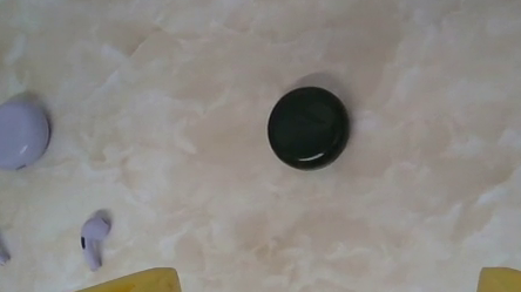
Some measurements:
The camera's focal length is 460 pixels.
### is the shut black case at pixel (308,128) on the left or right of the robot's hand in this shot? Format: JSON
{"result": "left"}

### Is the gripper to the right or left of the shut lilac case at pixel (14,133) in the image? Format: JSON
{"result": "right"}

